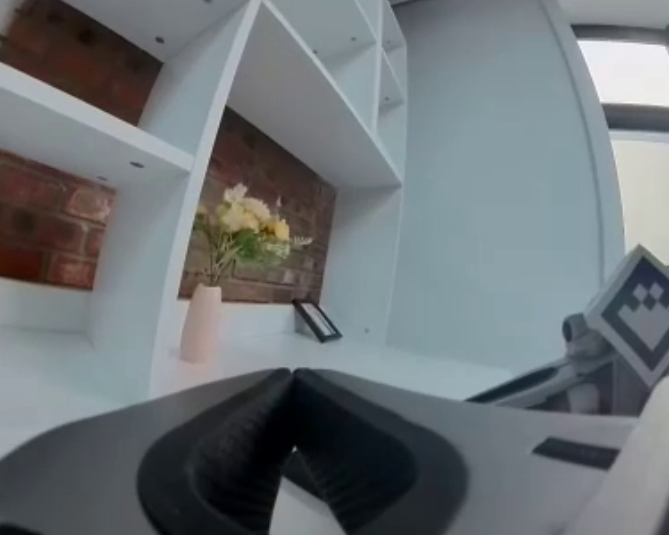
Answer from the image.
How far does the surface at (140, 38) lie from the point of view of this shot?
10.1 inches.
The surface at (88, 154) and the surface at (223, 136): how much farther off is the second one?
15.3 inches.
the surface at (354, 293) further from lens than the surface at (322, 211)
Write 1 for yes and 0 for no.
0
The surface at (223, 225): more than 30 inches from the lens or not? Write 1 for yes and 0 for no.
0
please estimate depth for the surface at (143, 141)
6.4 inches.
